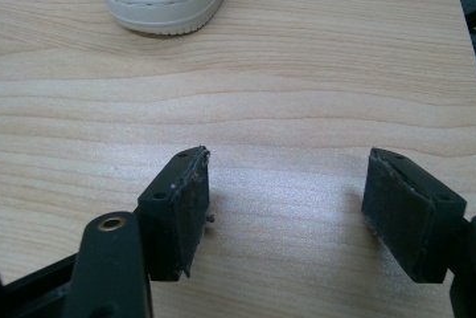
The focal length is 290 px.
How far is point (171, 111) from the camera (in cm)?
12.7
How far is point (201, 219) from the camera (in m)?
0.08
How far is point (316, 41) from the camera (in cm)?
15.1
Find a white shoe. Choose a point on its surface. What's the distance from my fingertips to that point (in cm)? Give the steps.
Where the fingertips would meet: pixel (286, 175), depth ≈ 11.2 cm
White shoe: pixel (160, 16), depth ≈ 13.8 cm
Ahead = object depth − fingertip depth = 13.8 − 11.2 = 2.6 cm
Right of the fingertips ≈ -5.9 cm
Down from the fingertips ≈ -7.5 cm
Distance = √(ahead² + right² + down²) = √(2.6² + (-5.9)² + (-7.5)²) = 9.9 cm
